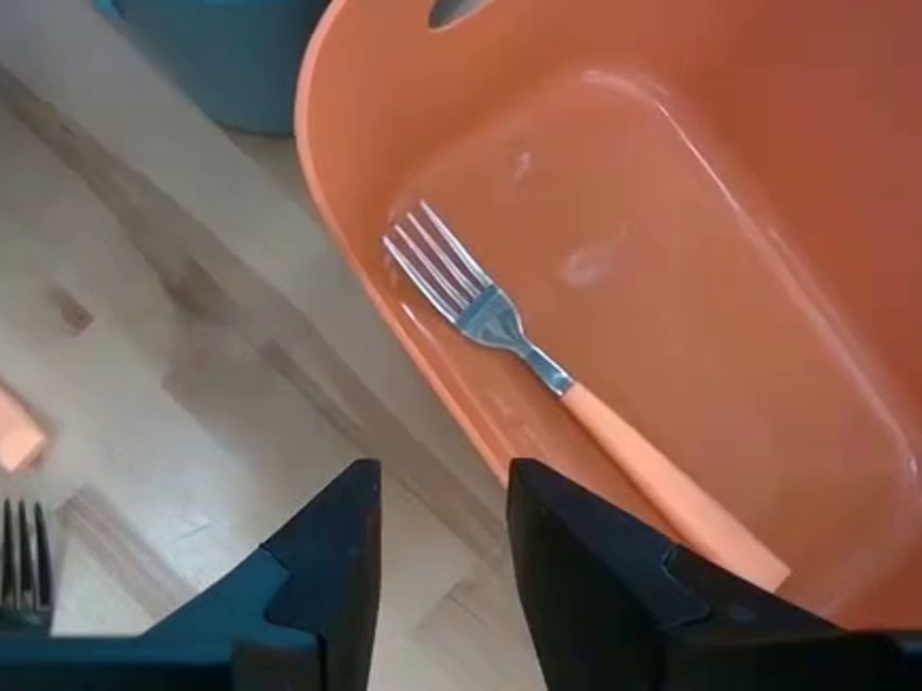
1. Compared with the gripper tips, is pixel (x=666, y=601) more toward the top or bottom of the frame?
bottom
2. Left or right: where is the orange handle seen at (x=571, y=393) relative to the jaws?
right
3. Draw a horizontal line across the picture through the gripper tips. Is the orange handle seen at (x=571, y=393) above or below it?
above
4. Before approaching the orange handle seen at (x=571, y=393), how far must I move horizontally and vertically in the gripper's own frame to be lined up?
right by 5.7 cm, down by 4.4 cm
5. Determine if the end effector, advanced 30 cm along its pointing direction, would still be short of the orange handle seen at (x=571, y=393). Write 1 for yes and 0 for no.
0
